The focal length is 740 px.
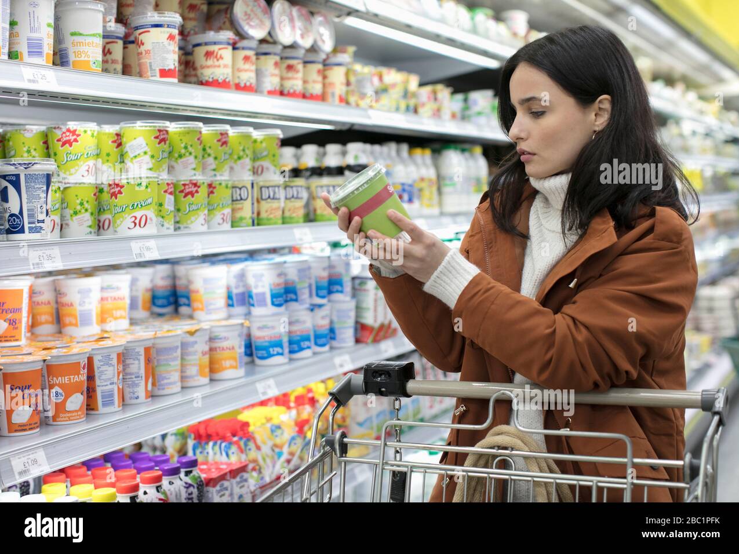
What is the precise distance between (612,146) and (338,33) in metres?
1.92

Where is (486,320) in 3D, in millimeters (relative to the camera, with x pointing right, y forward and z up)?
(195, 1234, -73)

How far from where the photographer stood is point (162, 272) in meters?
2.28

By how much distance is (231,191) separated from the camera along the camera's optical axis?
213 centimetres

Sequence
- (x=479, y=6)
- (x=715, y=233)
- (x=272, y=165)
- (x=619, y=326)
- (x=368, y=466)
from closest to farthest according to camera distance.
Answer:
1. (x=619, y=326)
2. (x=272, y=165)
3. (x=368, y=466)
4. (x=479, y=6)
5. (x=715, y=233)

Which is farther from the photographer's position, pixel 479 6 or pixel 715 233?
pixel 715 233

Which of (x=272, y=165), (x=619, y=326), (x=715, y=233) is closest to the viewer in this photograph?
(x=619, y=326)

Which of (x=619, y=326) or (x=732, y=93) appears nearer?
(x=619, y=326)

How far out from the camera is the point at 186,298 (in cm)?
227

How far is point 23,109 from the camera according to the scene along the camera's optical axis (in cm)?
211

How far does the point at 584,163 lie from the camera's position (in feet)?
4.44

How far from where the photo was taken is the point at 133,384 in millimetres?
1820

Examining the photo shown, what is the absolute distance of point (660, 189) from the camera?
1.37 metres

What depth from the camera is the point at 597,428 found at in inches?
51.7

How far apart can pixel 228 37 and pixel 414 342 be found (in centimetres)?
108

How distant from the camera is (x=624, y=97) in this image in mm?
1366

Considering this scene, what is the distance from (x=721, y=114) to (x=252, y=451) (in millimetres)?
6605

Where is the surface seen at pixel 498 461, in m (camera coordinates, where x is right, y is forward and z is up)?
(0.22, 1.28, -0.32)

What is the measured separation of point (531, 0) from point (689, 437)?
253 cm

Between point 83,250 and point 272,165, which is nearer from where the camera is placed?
point 83,250

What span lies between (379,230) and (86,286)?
3.18ft

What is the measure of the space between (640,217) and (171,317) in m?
1.41

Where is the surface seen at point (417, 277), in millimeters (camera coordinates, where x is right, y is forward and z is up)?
(85, 1300, -1)
